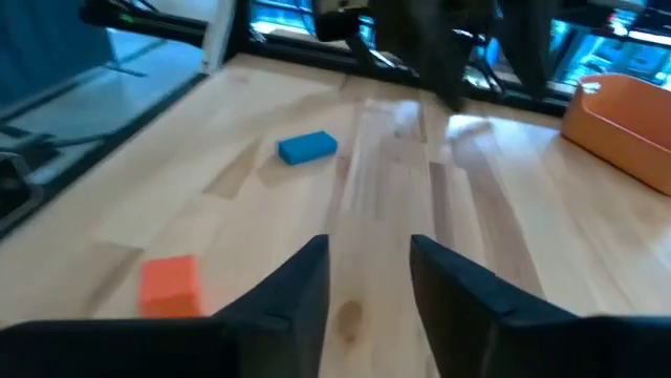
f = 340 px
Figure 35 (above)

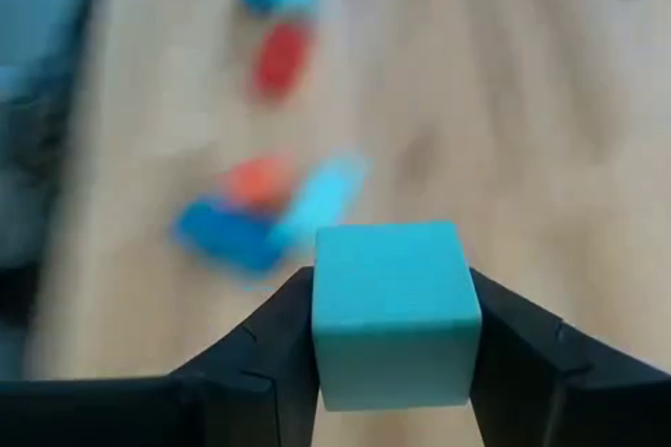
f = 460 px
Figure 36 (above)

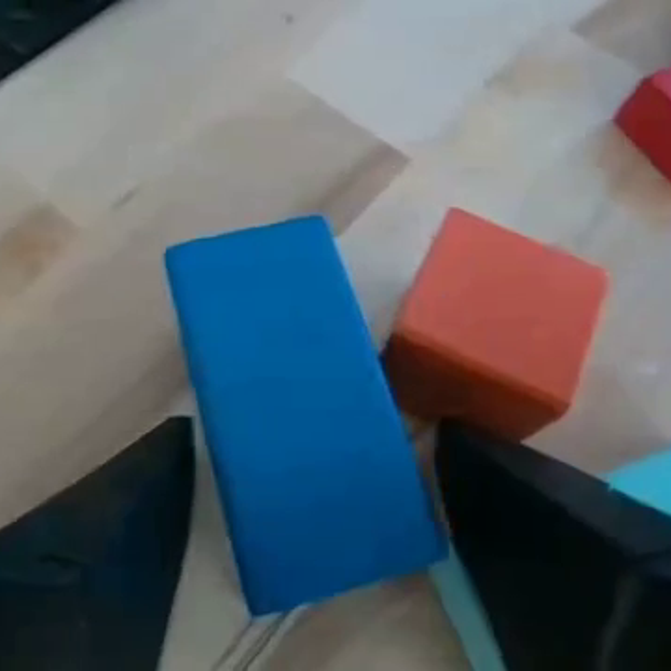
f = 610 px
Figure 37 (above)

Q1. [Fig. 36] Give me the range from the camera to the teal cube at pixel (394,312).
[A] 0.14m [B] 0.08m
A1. B

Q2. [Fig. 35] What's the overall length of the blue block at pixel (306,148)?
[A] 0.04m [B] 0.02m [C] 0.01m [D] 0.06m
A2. D

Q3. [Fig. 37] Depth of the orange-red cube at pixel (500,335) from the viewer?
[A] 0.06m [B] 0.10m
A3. B

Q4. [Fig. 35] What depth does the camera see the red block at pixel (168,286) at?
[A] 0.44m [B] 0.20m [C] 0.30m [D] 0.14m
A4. B

